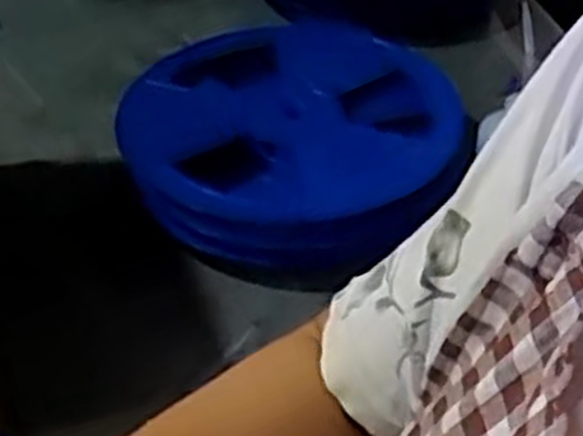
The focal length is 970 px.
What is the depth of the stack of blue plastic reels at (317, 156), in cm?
95.6
